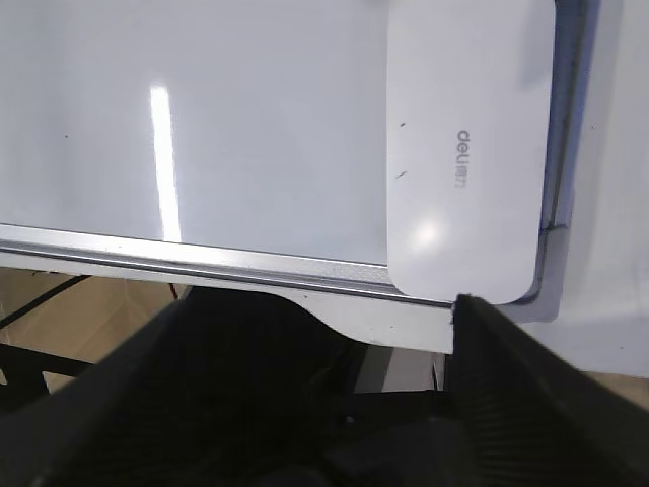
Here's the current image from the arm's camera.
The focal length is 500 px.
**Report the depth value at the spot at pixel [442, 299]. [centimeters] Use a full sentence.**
The depth of the spot at pixel [442, 299] is 22.9 centimeters.

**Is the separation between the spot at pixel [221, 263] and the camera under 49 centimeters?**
yes

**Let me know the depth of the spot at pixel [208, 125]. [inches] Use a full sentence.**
The camera sees the spot at pixel [208, 125] at a depth of 10.5 inches.

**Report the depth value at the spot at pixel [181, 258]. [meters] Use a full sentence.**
The z-distance from the camera to the spot at pixel [181, 258] is 0.295 meters.

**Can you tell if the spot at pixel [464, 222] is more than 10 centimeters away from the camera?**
yes

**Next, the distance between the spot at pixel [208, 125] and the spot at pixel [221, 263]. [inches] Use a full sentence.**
Between the spot at pixel [208, 125] and the spot at pixel [221, 263], the distance is 3.1 inches.

